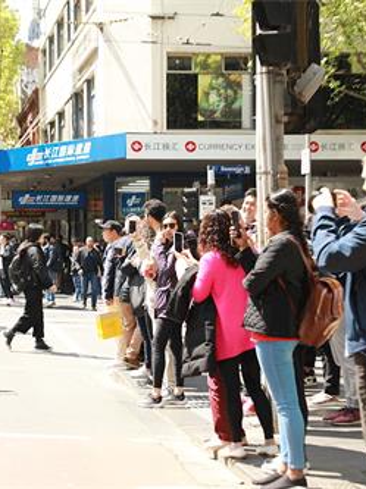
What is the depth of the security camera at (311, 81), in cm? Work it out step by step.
Endpoints: (321, 66), (296, 98)
Physical span ≈ 32.0 cm
Span in the image = √((321 - 296)² + (98 - 66)²) = 41 px
Focal length ≈ 910 px
Depth = focal length × physical span / span in the image = 910 × 32.0 / 41 = 710.2 cm
